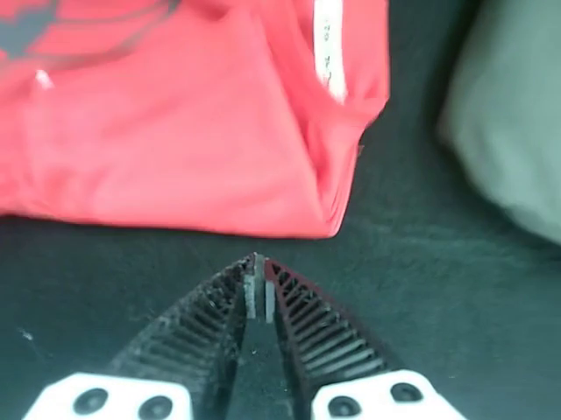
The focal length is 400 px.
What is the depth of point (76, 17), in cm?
17.9
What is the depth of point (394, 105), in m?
0.200
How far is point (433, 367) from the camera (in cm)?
22.1
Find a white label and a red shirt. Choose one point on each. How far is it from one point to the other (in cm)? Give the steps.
White label: at (326, 21), depth: about 16.6 cm
Red shirt: at (195, 115), depth: about 18.3 cm
Offset across the image: about 6.8 cm
Depth offset = 18.3 - 16.6 = 1.7 cm
Total distance = sqrt(offset across the image^2 + depth offset^2) = sqrt(6.8^2 + 1.7^2) = 7.0 cm
